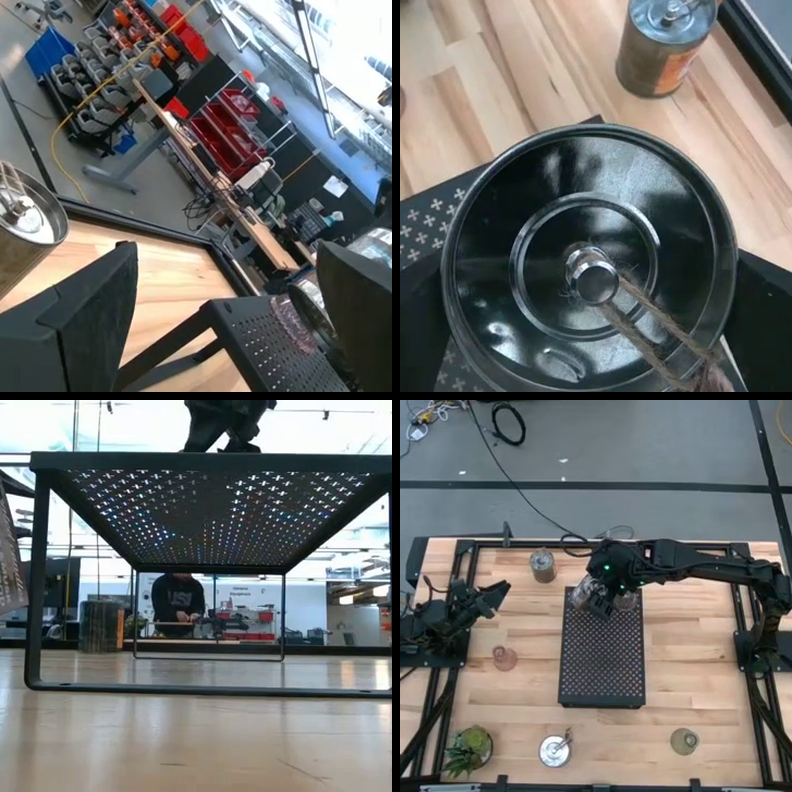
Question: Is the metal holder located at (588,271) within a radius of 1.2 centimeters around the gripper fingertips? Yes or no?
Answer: no

